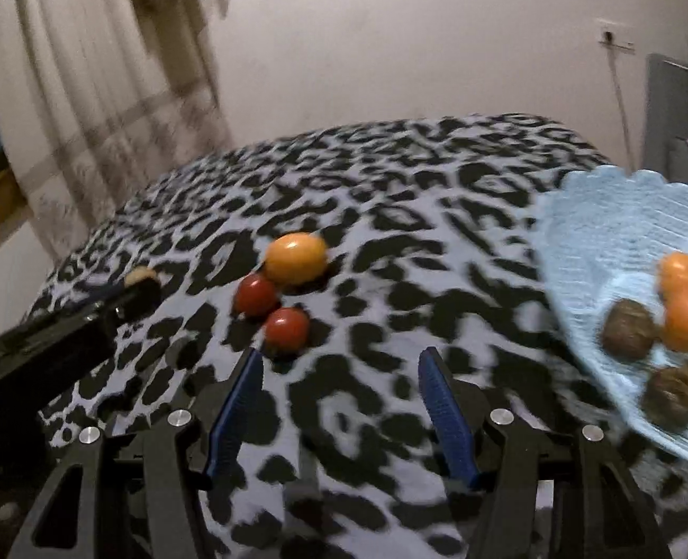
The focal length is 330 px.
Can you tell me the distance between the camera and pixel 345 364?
181 millimetres

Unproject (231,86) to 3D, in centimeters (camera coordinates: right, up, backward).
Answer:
(-44.1, 76.1, -106.4)

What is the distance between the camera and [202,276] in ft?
0.889

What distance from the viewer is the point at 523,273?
0.198m

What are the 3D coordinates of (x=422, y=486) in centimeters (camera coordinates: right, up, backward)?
(3.6, -9.4, -12.3)

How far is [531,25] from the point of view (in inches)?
26.71

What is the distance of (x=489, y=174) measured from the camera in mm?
290

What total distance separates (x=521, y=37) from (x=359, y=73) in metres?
0.584

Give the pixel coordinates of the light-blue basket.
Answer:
[600, 243]

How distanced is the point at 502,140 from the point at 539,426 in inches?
13.59

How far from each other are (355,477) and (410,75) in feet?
3.700

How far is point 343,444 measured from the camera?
147 millimetres

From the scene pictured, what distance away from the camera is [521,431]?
0.218 ft

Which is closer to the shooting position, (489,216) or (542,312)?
(542,312)

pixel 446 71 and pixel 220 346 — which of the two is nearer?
pixel 220 346

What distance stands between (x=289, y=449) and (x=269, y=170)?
0.349 meters

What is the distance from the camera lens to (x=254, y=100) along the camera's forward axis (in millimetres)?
1098

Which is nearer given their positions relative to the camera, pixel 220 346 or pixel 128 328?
pixel 220 346
